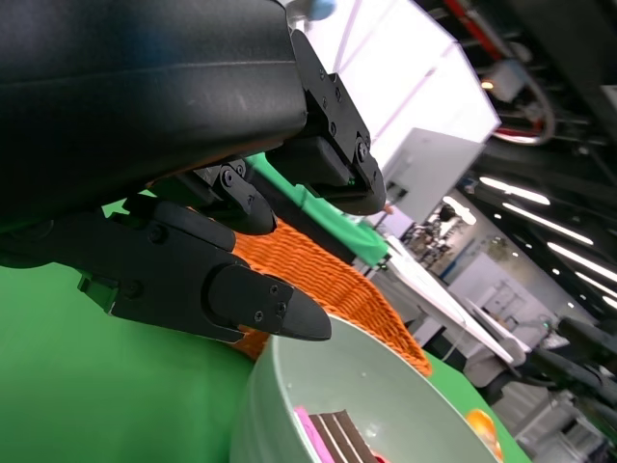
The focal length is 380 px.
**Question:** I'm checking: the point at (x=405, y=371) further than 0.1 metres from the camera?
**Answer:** yes

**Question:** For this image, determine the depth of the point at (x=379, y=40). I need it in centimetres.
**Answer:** Maybe 216 centimetres.

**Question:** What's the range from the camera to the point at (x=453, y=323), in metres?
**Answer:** The depth is 1.25 metres.

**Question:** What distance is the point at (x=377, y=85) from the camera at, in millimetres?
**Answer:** Its depth is about 2240 millimetres.

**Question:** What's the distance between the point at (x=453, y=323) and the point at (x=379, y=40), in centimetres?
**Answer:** Roughly 168 centimetres in a straight line.

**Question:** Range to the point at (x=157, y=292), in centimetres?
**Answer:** Looks like 10 centimetres.

